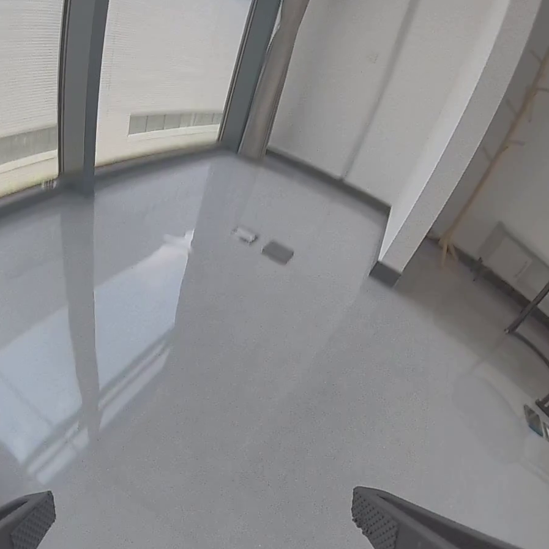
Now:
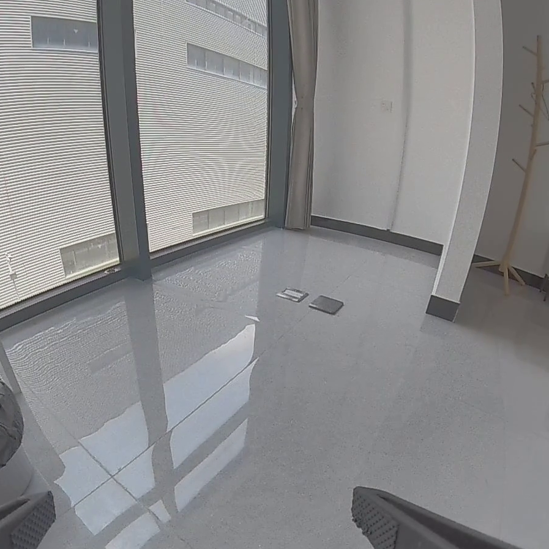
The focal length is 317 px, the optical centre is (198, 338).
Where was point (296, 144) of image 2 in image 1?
[268, 69]
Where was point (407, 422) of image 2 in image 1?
[346, 386]
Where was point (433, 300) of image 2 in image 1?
[379, 265]
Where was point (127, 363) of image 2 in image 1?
[70, 300]
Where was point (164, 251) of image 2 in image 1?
[110, 165]
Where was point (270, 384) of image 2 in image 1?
[222, 335]
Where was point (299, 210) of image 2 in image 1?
[257, 139]
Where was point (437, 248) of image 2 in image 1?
[384, 208]
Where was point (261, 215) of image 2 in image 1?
[212, 134]
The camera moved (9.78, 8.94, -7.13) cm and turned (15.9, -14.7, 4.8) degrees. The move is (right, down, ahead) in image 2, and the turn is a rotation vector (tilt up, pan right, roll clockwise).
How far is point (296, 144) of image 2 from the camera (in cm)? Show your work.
Same point in image 1: (268, 69)
Lens distortion: too large to triangulate
Depth by eye ≈ 212.8 cm
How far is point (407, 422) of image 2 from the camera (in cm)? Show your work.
Same point in image 1: (346, 386)
Lens distortion: too large to triangulate
Depth by eye ≈ 75.5 cm
